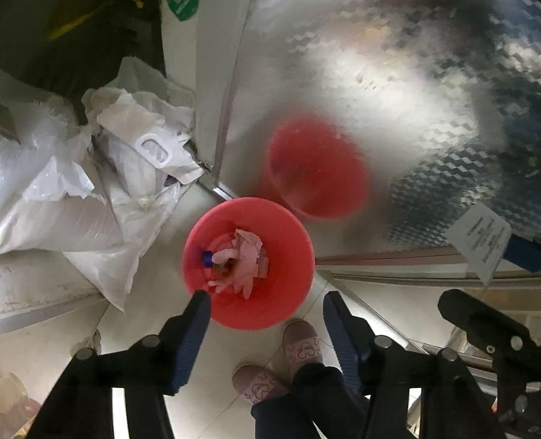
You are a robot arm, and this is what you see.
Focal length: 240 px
1. Which is closer: pixel (88,378), pixel (292,429)?
[A] pixel (88,378)
[B] pixel (292,429)
A
2. Find the depth of pixel (128,340).
[A] 220 millimeters
[B] 1000 millimeters
[C] 469 millimeters
[D] 2131 millimeters
C
3. I need the depth offset of pixel (292,215) relative to pixel (439,272), please.
[A] 88 millimeters
[B] 286 millimeters
[C] 159 millimeters
[D] 514 millimeters
C
4. So how far away from us is pixel (88,99) in this picture?
[A] 195 millimeters
[B] 347 millimeters
A
